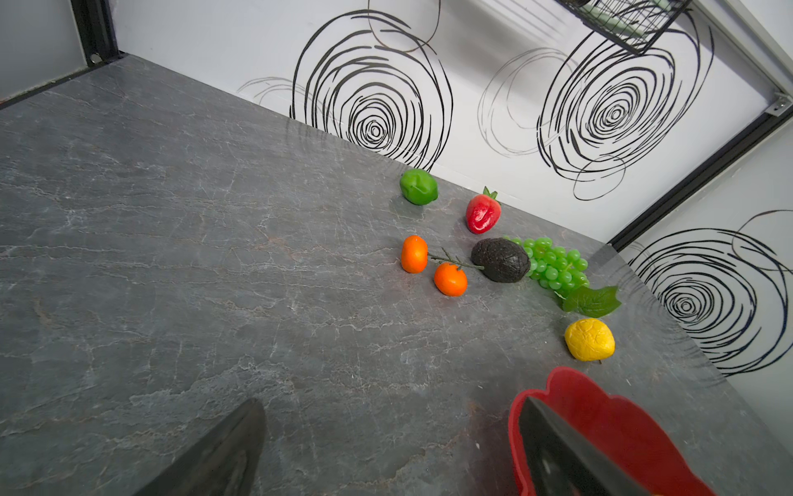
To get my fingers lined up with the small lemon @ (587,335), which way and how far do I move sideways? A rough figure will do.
10 inches to the right, roughly.
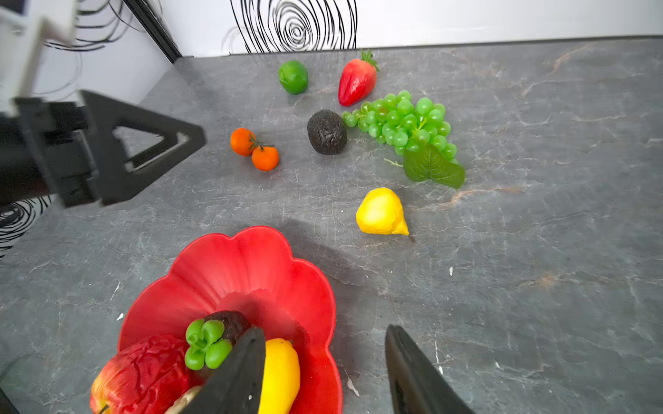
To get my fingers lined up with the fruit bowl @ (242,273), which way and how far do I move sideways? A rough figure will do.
4 inches to the left, roughly.
